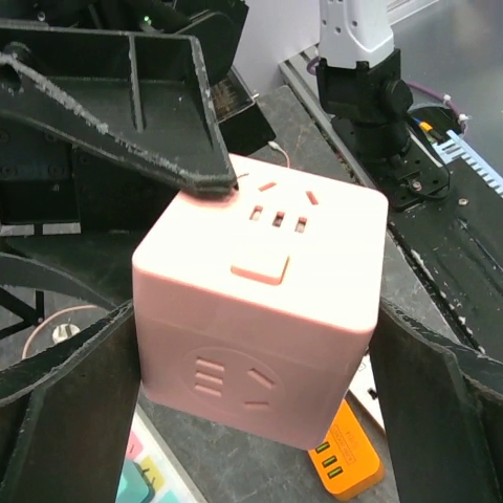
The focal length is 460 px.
To bring the camera into contact with one of the orange power strip or the pink cube socket, which needs more travel?
The orange power strip.
If the orange power strip and the pink cube socket swapped places, which one would move leftward in the picture, the orange power strip or the pink cube socket?
The orange power strip.
With fake shallow focus locked on the nearest part of the scene, which of the orange power strip or the pink cube socket would look crisper?
The pink cube socket.
If the left half of the photo were blacked out, could you still see the orange power strip?
Yes.
